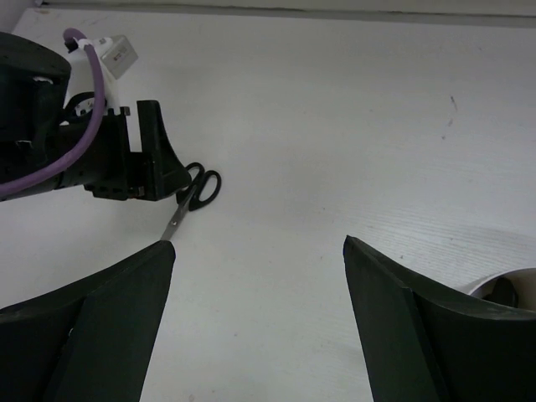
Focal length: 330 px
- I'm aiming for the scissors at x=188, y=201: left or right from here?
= left
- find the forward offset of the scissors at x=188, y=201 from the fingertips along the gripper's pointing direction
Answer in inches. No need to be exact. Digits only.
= 8
